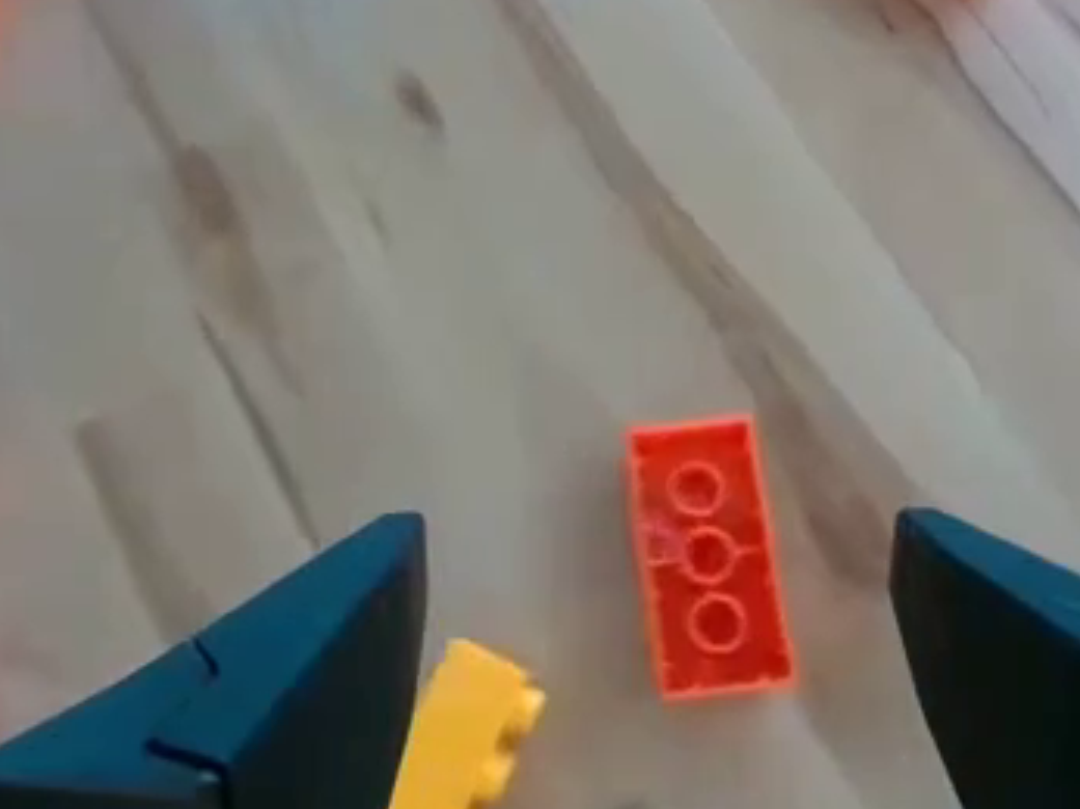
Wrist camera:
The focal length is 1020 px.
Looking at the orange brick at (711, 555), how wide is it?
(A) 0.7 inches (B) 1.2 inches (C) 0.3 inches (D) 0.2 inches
B
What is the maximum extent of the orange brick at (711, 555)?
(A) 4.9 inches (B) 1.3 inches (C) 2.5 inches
C
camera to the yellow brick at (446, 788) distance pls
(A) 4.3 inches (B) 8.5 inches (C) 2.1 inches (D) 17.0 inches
B
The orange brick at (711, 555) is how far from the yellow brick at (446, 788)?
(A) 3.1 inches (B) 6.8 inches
A
